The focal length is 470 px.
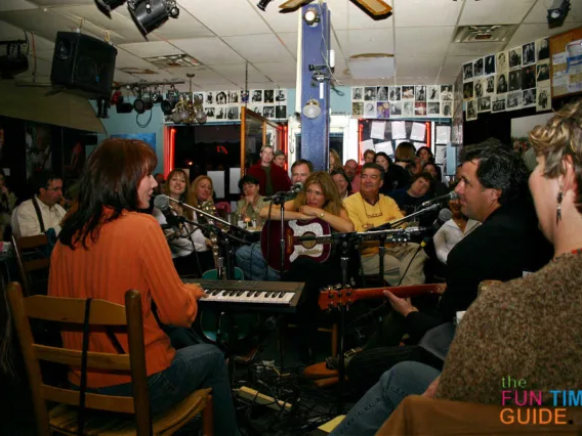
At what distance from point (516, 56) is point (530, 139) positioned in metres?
6.48

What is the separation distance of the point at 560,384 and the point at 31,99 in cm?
1063

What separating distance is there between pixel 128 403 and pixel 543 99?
6.43 m

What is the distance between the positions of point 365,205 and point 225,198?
241 inches

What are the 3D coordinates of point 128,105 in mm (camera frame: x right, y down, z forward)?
(-3314, -2291, 9592)

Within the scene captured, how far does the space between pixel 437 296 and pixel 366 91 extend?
6.95 metres

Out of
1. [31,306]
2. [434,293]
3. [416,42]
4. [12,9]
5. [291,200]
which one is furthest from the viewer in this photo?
[416,42]

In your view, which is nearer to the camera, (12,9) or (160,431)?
(160,431)

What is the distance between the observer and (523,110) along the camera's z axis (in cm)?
657

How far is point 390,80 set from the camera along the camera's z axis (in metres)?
8.83

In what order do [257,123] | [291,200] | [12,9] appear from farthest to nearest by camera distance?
[257,123] > [12,9] > [291,200]

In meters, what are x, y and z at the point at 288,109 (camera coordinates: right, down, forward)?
(-0.05, -2.29, 9.84)

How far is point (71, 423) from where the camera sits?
1.55 metres

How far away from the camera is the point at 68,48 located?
5.23 meters

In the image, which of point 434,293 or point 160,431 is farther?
point 434,293

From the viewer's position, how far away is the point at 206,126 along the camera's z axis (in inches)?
414

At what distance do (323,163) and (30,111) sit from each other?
283 inches

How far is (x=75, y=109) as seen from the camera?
10.5 meters

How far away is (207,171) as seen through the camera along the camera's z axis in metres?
10.5

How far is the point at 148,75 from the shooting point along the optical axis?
860 cm

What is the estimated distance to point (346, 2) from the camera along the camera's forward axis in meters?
5.05

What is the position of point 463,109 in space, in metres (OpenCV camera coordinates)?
(2.90, -1.83, 7.86)

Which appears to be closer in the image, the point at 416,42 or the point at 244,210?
the point at 244,210
